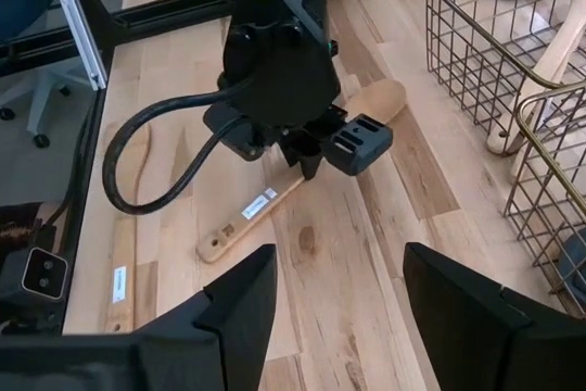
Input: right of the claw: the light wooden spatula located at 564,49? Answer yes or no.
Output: Yes.
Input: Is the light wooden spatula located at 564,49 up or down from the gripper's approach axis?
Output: You'd move up.
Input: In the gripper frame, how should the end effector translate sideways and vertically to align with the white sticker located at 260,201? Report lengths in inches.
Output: It's 2.6 inches to the left and 3.2 inches down in the gripper's frame.
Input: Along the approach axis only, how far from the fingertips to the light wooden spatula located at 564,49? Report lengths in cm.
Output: About 30.5 centimetres along the axis.
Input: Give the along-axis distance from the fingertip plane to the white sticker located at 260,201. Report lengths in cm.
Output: Around 25.2 centimetres to go.
